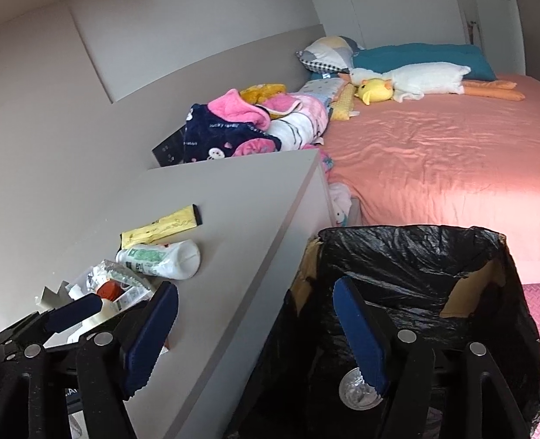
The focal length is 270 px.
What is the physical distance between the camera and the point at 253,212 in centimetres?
36.9

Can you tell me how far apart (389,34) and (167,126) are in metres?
2.586

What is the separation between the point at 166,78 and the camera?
0.719 m

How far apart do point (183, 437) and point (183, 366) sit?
0.246ft

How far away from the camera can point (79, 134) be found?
50.0 centimetres

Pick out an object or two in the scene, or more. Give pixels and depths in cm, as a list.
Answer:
- black bag [408, 267]: 38.7 cm
- silver foil lid [354, 393]: 36.4 cm
- pink sheet [452, 167]: 72.9 cm

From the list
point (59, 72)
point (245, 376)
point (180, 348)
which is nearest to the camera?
point (180, 348)

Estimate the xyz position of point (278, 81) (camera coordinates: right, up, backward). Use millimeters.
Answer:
(53, 773, -1366)

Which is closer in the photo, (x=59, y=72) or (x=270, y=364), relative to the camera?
(x=270, y=364)

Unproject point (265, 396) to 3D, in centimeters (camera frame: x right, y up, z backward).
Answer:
(-0.2, -21.2, -27.2)

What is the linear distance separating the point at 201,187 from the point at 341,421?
48.5cm

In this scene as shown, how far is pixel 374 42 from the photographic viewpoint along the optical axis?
2180 mm

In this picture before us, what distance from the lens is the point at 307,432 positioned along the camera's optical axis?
1.119 feet

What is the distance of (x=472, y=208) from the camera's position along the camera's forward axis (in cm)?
65.1

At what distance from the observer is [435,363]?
0.217 ft

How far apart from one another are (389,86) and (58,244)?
1.589 m

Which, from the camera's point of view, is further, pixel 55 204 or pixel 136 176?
pixel 136 176

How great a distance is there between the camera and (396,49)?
1.428 meters
